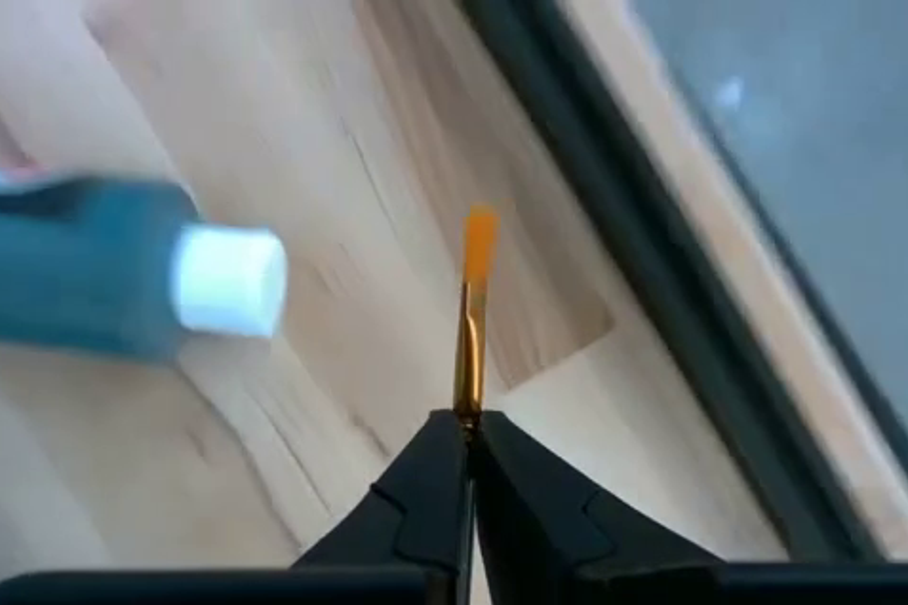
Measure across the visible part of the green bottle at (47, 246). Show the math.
Actual span ≈ 4.2 cm
Edges: (36, 342), (56, 176)
Apparent span = sqrt((56 - 36)^2 + (342 - 176)^2) = 167 px
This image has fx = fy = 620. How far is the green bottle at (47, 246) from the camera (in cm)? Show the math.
Depth = focal length * actual span / apparent span = 620 * 4.2 / 167 = 15.6 cm
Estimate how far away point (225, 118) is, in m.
0.189
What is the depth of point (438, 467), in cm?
8.2
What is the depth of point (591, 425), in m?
0.193
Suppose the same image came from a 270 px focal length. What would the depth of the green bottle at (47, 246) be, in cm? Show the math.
Depth = focal length * actual span / apparent span = 270 * 4.2 / 167 = 6.8 cm
